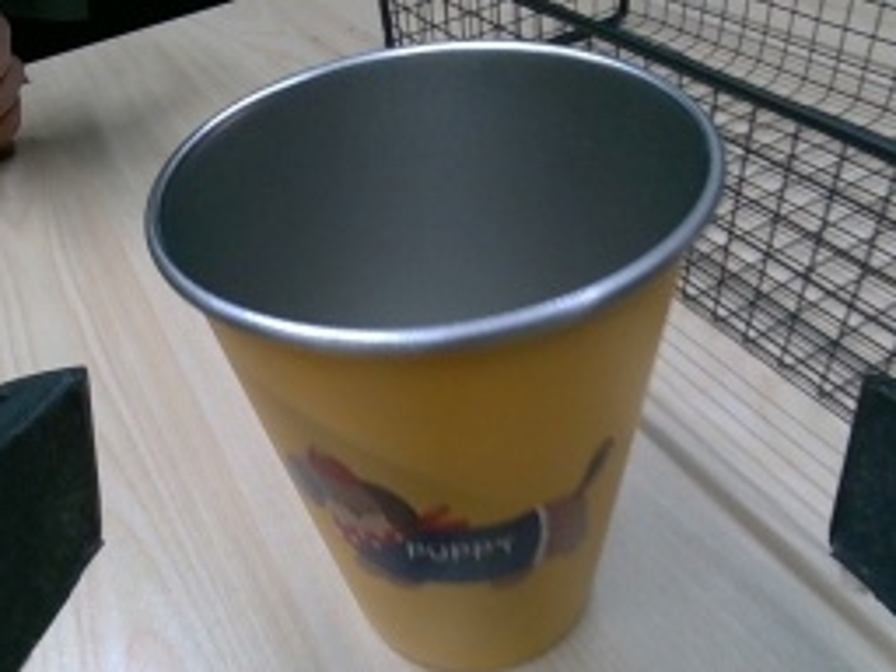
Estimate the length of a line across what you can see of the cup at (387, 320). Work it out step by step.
Actual size ≈ 7.7 cm
Edges: (149, 243), (642, 403)
Apparent size = sqrt((642 - 149)^2 + (403 - 243)^2) = 518 px
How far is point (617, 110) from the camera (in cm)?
13.2
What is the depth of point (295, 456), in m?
0.12
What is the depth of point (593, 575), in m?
0.17
